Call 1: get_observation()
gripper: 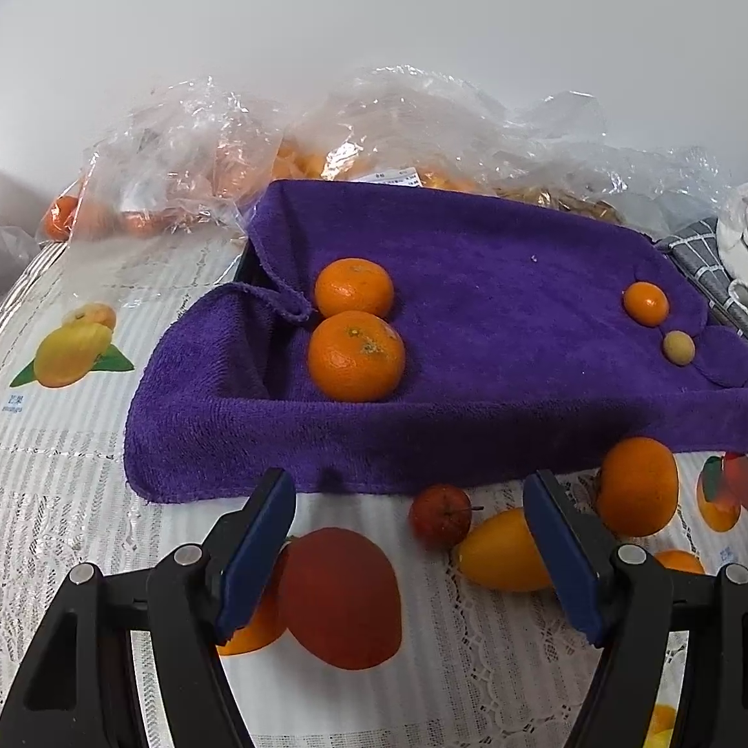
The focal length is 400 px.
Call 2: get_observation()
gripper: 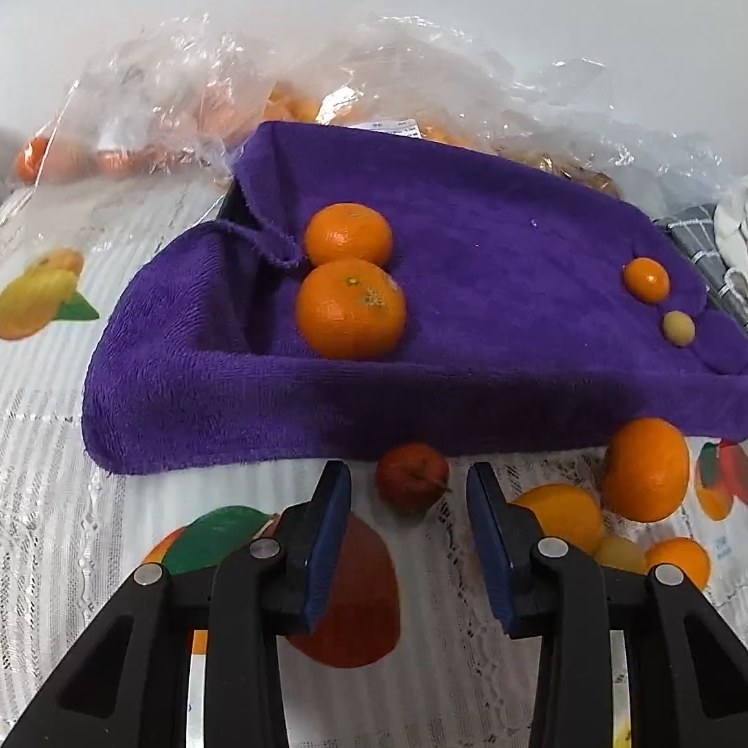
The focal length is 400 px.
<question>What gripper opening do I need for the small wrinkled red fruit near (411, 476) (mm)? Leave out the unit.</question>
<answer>23</answer>
